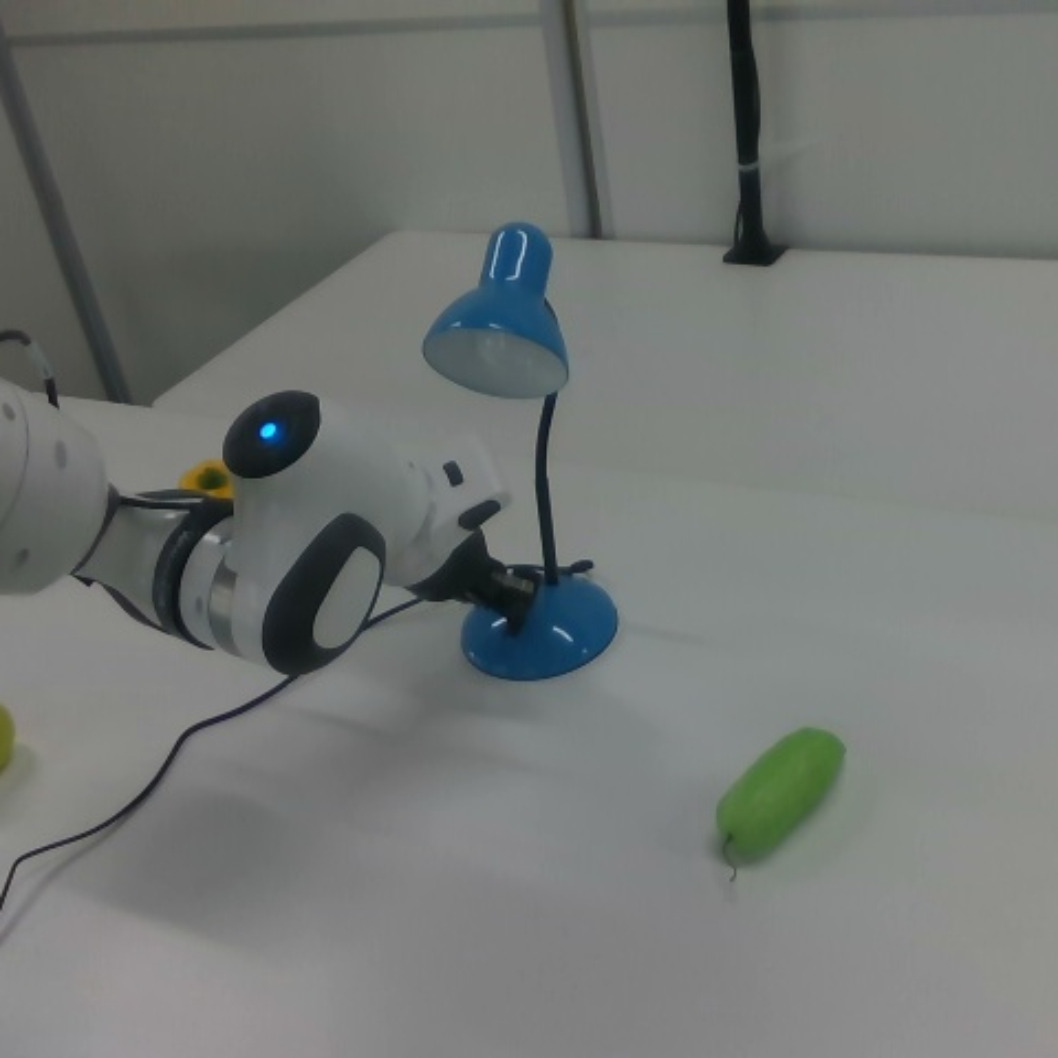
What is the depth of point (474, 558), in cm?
101.2
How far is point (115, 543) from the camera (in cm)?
85.8
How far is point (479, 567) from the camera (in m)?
1.020
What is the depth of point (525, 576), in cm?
105.3
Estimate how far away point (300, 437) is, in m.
0.837
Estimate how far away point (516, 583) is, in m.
1.047
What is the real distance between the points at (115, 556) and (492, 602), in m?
0.318
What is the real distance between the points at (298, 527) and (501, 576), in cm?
23.2
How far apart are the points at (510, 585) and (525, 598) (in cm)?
1.6
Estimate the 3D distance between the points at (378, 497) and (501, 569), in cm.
18.0
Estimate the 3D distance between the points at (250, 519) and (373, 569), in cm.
8.9
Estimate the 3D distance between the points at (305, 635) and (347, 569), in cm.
5.0
